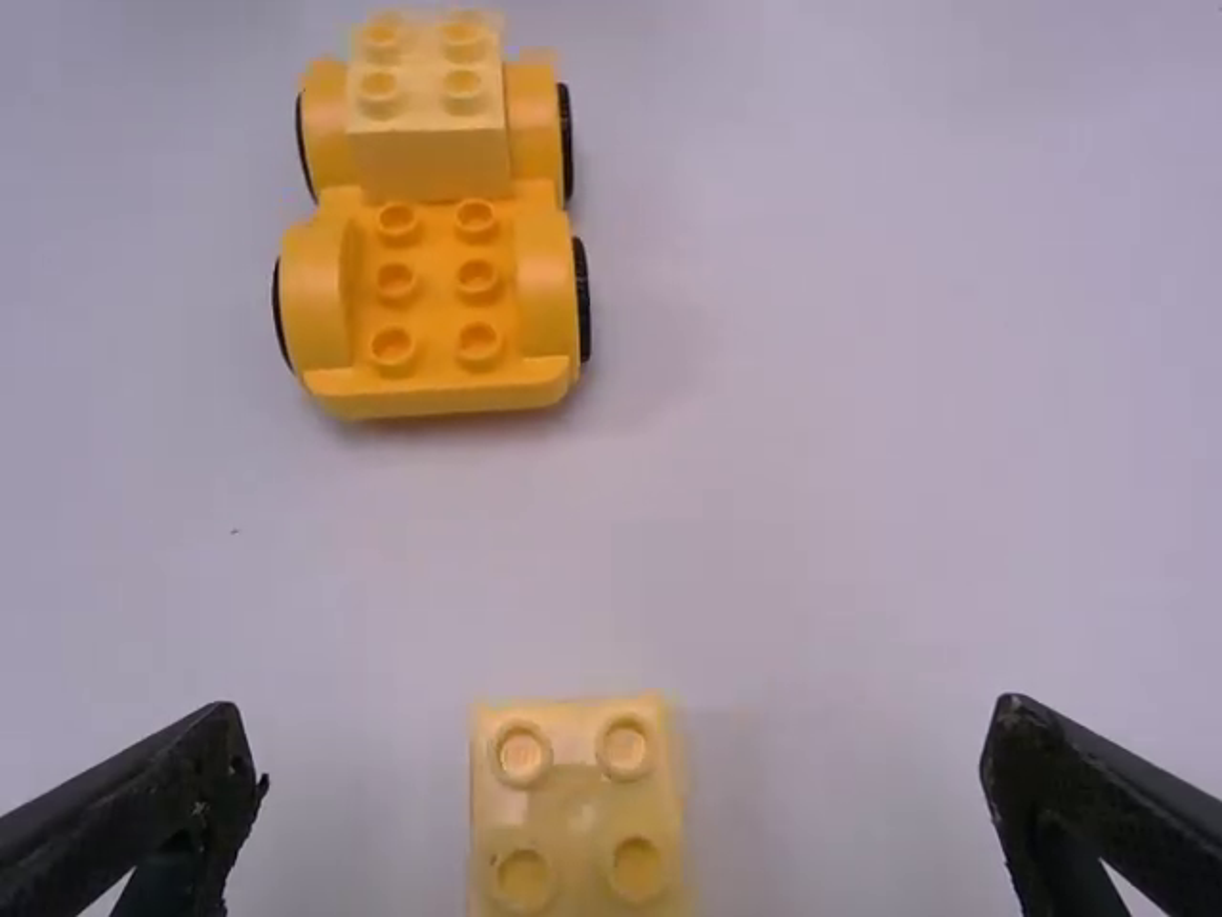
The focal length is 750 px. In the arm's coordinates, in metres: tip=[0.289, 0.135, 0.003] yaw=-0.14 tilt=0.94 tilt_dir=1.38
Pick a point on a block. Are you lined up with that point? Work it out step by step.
Block: at (575, 778)
Spot straight below the gripper: (609, 762)
Error right in the image ~ -0.005 m
Error up in the image ~ -0.002 m
Image right, in the arm's axes = (cos(yaw), sin(yaw)) = (cos(-0.14), sin(-0.14)) = (0.990, -0.140)
Image up, in the arm's axes = (-sin(yaw), cos(yaw)) = (0.140, 0.990)
Move = error right * image right + error up * image up = -0.005 * (0.990, -0.140) + (-0.002) * (0.140, 0.990) = (-0.005, -0.001) m
New position = tip + move = (0.289, 0.135) + (-0.005, -0.001) = (0.284, 0.134) m
Distance to move = sqrt((-0.005)**2 + (-0.001)**2) = 0.005 m
Lined up (within 0.02 m)? 0.005 < 0.02, so yes
